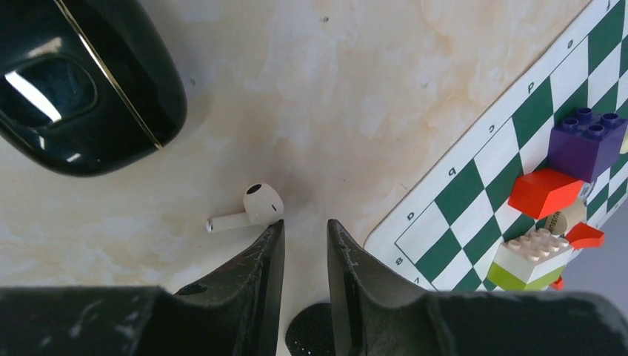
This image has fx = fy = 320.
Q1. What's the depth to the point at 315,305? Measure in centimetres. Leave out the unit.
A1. 19.1

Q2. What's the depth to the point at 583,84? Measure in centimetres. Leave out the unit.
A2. 23.3

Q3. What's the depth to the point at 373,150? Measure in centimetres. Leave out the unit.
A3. 16.1

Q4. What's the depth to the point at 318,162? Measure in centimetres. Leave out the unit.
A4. 14.8

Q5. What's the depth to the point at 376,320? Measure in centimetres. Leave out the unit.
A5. 4.7

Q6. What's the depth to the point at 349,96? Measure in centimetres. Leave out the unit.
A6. 14.1

